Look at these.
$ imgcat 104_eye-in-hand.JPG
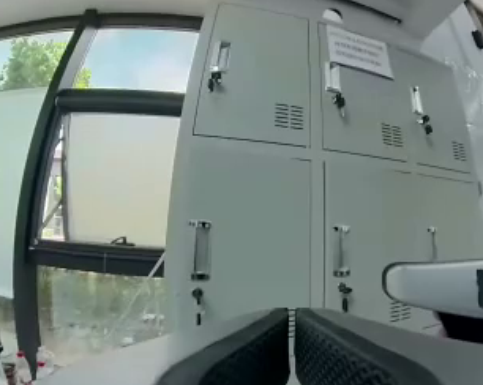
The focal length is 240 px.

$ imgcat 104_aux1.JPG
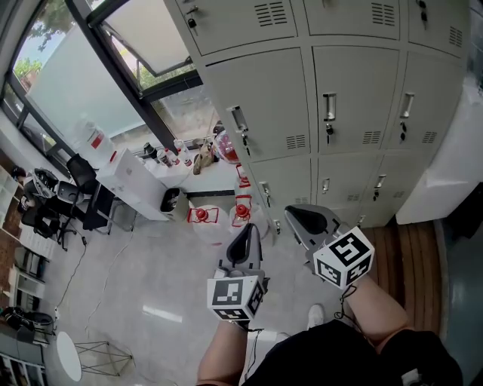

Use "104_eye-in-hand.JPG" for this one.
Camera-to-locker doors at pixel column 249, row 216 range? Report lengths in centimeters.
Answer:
About 46.9 cm from the camera.
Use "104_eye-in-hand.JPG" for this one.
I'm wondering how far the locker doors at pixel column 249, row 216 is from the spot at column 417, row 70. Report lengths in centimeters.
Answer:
74.5 cm or so.
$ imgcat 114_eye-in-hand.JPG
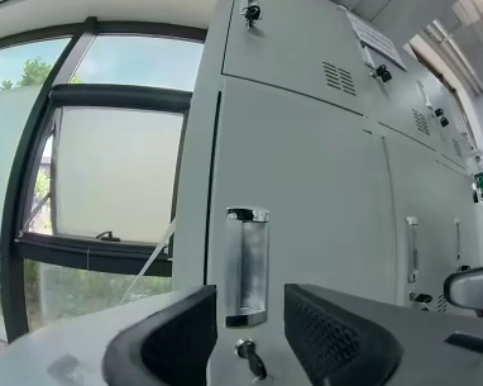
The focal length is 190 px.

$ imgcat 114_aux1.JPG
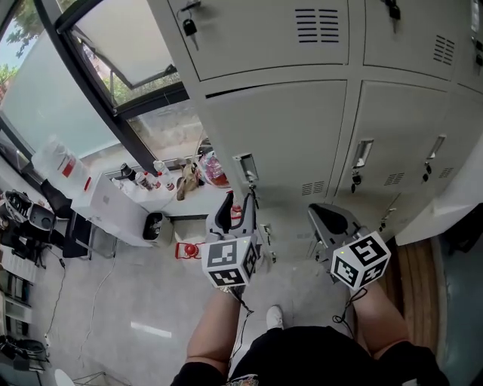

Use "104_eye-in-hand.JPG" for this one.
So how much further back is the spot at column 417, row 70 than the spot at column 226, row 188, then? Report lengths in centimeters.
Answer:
About 13.6 cm.
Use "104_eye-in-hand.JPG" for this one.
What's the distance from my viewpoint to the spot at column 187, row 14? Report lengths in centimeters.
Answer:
Approximately 140.9 cm.
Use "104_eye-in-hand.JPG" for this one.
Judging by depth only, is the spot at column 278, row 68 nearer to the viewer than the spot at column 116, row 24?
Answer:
yep
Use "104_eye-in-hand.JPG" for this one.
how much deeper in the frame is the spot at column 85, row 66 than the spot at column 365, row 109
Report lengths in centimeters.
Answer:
79.6 cm farther.
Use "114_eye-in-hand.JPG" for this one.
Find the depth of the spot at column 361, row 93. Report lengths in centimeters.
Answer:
Somewhere near 29.9 cm.
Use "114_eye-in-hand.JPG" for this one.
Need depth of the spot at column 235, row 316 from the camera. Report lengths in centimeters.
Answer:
Close to 15.5 cm.
